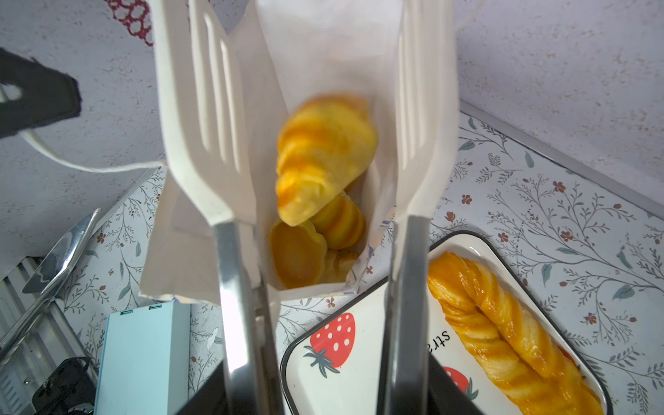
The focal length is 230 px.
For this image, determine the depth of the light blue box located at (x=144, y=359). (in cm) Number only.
32.0
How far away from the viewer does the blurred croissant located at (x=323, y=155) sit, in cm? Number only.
14.5
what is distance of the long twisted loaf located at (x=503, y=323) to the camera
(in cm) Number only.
29.9
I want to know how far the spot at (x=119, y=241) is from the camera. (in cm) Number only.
42.6
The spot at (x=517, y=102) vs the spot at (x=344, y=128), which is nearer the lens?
spot at (x=344, y=128)
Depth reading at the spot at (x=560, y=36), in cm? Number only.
31.1
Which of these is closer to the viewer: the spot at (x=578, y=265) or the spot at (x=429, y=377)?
spot at (x=429, y=377)
